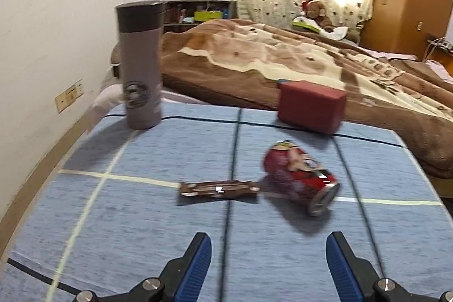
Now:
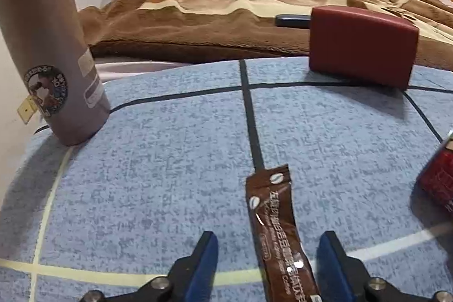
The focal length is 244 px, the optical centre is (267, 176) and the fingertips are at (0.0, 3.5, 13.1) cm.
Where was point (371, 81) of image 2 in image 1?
[311, 129]
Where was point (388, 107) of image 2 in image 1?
[313, 144]
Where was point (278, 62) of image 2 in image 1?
[262, 112]
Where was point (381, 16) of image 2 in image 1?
[324, 91]
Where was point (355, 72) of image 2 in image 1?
[301, 123]
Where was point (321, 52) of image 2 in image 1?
[284, 110]
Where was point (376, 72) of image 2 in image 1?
[313, 124]
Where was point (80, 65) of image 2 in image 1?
[156, 89]
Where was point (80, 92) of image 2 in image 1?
[152, 102]
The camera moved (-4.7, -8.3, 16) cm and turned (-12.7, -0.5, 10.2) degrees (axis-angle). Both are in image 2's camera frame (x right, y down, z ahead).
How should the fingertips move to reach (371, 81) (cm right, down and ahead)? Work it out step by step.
Same point in image 1: (311, 129)
Lens distortion: too large to triangulate
Estimated depth ≈ 20.5 cm
Right of the camera ≈ 9.9 cm
Down from the camera ≈ -9.1 cm
Offset = (right, down, depth) - fingertips = (9.9, -9.1, 20.5) - (0.0, 3.5, 13.1) = (9.9, -12.6, 7.4) cm
Between the fingers? no
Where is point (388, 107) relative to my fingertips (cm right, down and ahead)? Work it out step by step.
Same point in image 1: (313, 144)
Lens distortion: too large to triangulate
Estimated depth ≈ 19.5 cm
Right of the camera ≈ 11.0 cm
Down from the camera ≈ -6.2 cm
Offset = (right, down, depth) - fingertips = (11.0, -6.2, 19.5) - (0.0, 3.5, 13.1) = (11.0, -9.7, 6.4) cm
Between the fingers? no
